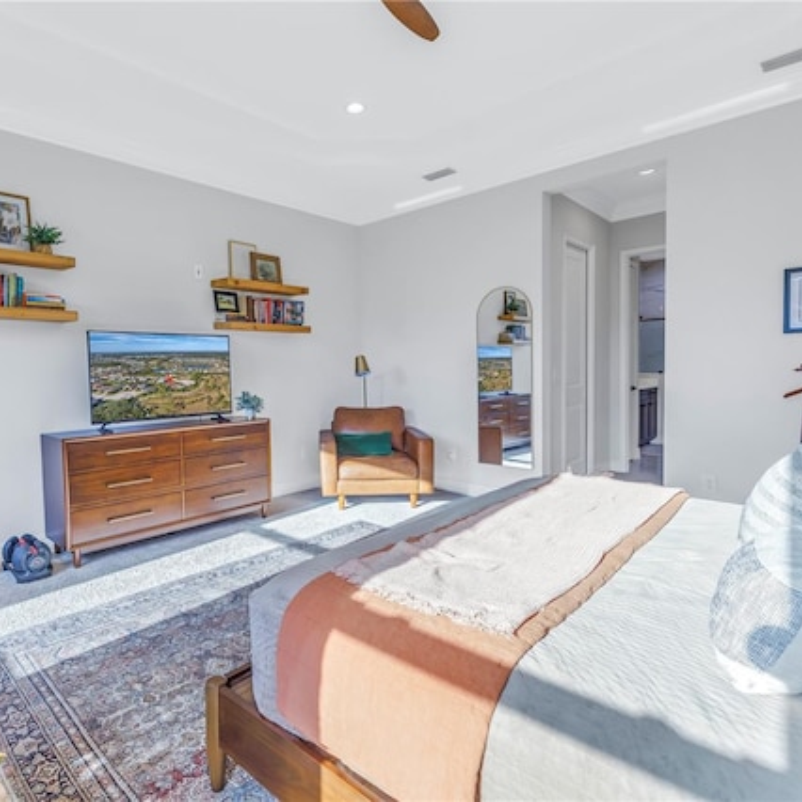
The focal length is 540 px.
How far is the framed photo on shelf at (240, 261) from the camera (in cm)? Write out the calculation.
Opposite edges: (242, 240), (242, 278)
Actual span ≈ 32.5 cm
Span in the image = 278 - 240 = 38 px
Distance = focal length * actual span / span in the image = 540 * 32.5 / 38 = 461.8 cm
